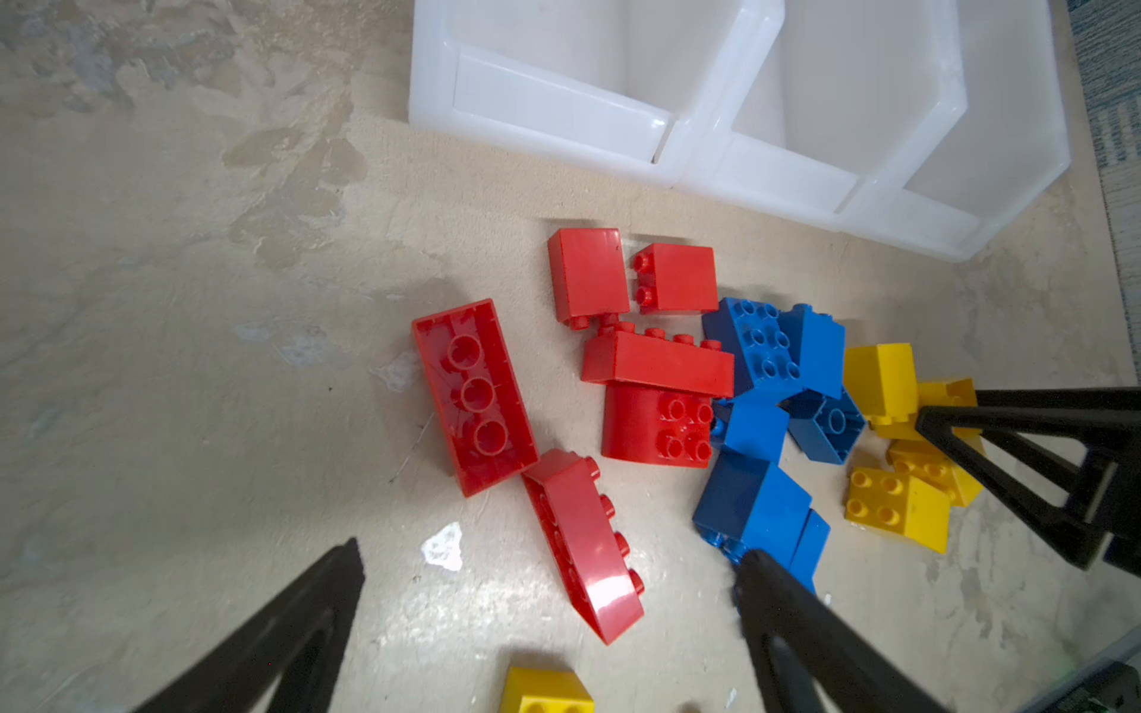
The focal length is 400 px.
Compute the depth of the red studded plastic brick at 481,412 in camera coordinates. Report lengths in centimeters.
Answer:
The red studded plastic brick at 481,412 sits about 15.5 centimetres away.
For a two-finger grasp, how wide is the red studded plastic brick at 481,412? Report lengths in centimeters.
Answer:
roughly 3.2 centimetres
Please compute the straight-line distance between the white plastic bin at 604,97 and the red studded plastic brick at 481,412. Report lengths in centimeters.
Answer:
About 12.6 centimetres apart.
